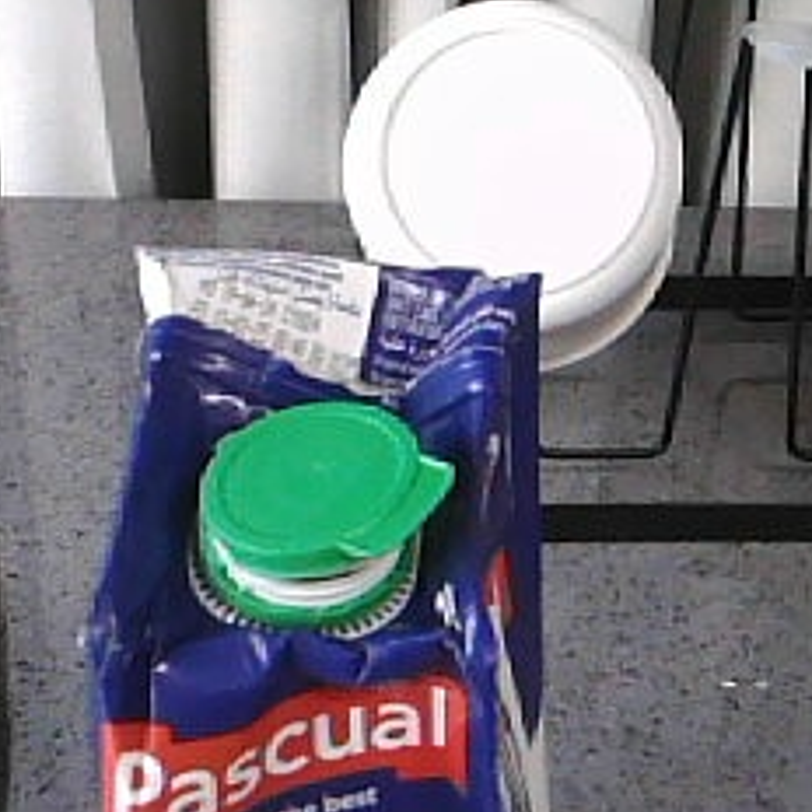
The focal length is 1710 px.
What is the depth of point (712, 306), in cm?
61.5
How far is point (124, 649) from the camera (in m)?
0.22
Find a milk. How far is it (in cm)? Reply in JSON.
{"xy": [330, 799], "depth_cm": 23.5}
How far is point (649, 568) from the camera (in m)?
0.50
